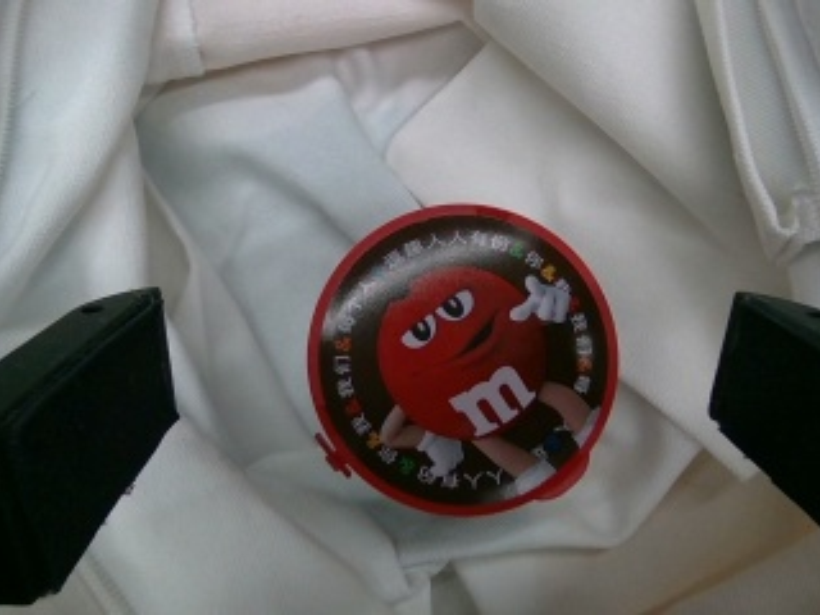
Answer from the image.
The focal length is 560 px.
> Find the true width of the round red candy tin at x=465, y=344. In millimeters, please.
63
